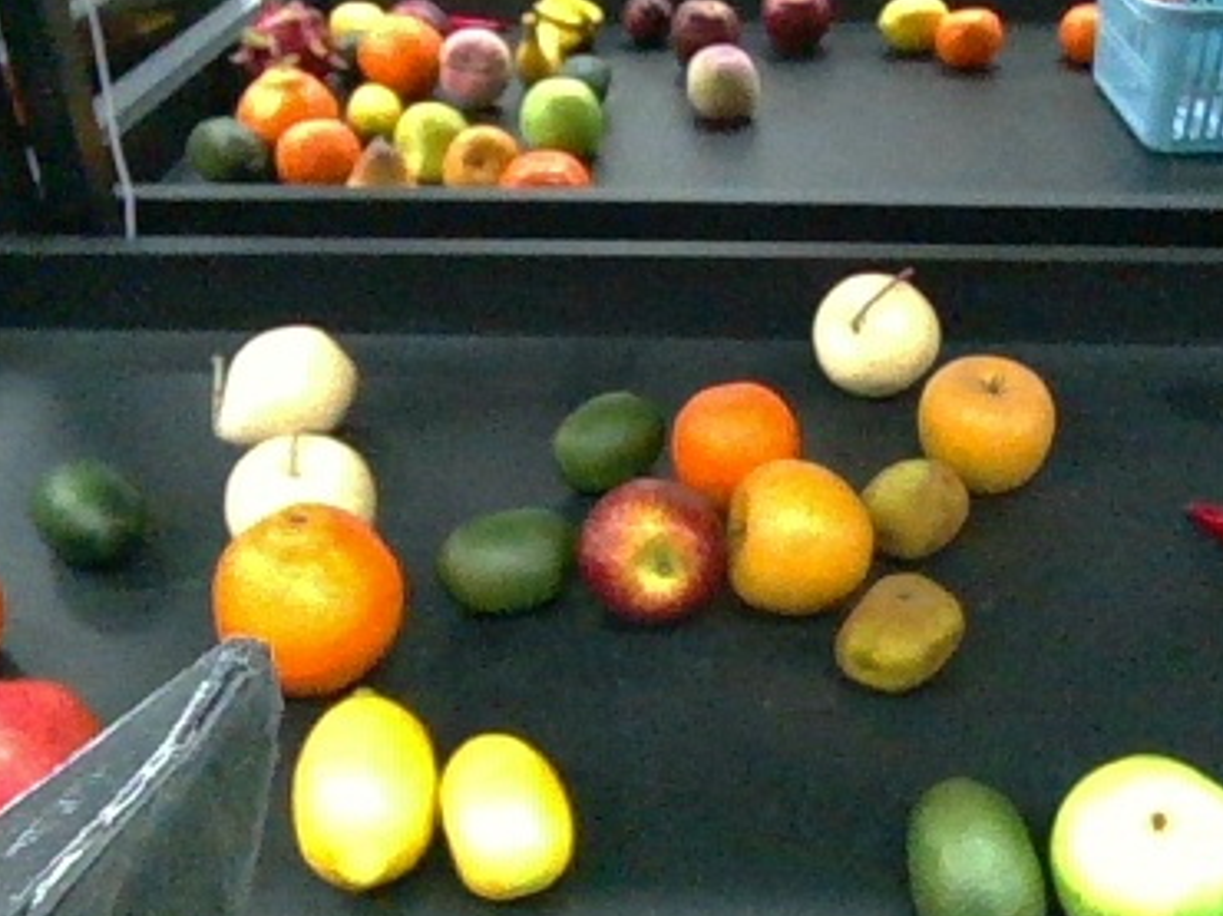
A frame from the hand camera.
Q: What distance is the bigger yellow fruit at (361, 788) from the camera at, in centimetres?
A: approximately 58.1 centimetres
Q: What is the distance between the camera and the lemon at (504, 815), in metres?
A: approximately 0.584 metres
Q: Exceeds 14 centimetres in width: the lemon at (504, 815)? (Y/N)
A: N
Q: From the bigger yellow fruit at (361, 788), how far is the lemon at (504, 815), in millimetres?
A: approximately 64 millimetres
